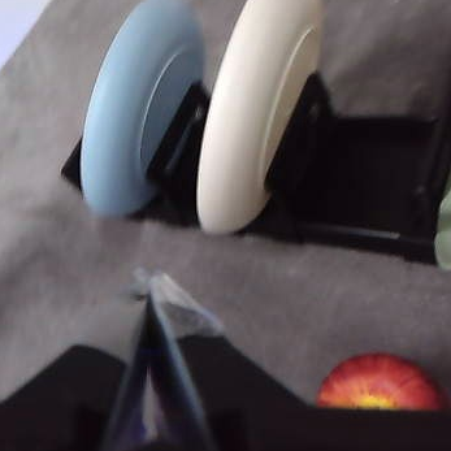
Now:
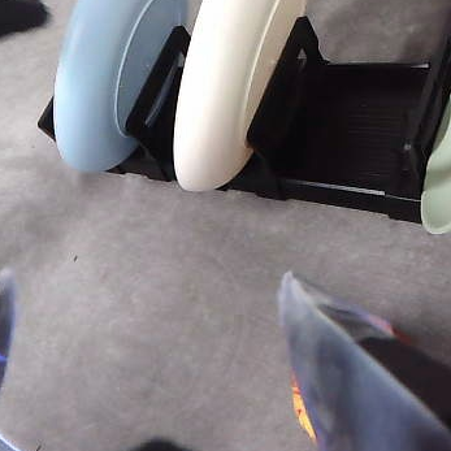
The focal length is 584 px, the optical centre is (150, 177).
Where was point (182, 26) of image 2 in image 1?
[200, 83]
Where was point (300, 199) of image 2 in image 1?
[317, 242]
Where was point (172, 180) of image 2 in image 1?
[191, 224]
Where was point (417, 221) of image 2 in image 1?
[432, 262]
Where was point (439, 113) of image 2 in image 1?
[449, 161]
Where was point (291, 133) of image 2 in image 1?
[306, 180]
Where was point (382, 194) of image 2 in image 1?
[397, 236]
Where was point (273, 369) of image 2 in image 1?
hidden
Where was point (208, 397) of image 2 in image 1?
hidden
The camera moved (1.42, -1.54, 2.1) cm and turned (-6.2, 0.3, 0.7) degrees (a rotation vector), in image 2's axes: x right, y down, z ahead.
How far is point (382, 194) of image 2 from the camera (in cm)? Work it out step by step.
In image 1: (397, 236)
Lens distortion: small
Corrected for the turn = (397, 236) rotated by (6.2, -0.3, -0.7) degrees = (393, 170)
Shift in y = 170 - 194 = -24 px
Pixels from centre = 170 - 177 = -7 px
Depth = (focal length * move down - pixels from centre * move ahead) / shift = (584 * (-1.54) - (-7) * 2.1) / (-24) = (-899.36 - (-14.7)) / (-24) = -884.66 / (-24) = 36.9 cm
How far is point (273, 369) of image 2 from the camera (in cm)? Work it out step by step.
In image 1: hidden, so can't triangulate
Depth by eye: about 37.7 cm
